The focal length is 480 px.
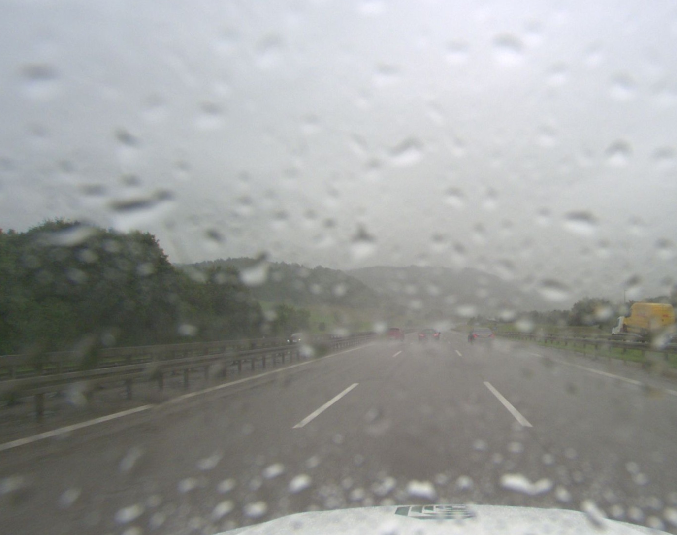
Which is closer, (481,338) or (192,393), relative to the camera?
(192,393)

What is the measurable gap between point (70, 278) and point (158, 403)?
39.0 metres

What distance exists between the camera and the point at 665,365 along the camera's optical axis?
47.9ft

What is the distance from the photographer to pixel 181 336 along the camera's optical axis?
198ft

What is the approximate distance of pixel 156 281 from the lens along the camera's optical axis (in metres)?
54.9

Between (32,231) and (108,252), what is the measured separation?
557 centimetres

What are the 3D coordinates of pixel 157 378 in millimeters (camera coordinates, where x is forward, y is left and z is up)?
(13824, 4711, -3047)

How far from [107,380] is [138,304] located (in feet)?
133

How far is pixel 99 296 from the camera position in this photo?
1895 inches

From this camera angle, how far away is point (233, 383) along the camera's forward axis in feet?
46.0

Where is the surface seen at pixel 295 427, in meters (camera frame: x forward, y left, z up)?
(7.39, 0.60, -2.45)

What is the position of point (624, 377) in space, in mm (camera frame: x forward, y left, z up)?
(11888, -8011, -2989)

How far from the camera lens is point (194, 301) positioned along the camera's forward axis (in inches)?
2652

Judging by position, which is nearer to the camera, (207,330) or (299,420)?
(299,420)

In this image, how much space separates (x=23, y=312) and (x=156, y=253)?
16.5 metres

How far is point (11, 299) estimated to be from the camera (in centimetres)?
3874

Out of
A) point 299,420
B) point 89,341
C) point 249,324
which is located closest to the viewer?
point 299,420

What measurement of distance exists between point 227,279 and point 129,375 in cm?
6429

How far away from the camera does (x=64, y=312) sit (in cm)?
4326

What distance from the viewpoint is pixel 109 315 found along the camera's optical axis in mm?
48671

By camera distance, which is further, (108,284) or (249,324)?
(249,324)

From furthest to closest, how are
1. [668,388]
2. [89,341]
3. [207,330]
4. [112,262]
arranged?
[207,330] > [112,262] > [89,341] > [668,388]

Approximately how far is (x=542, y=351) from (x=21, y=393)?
34400 mm
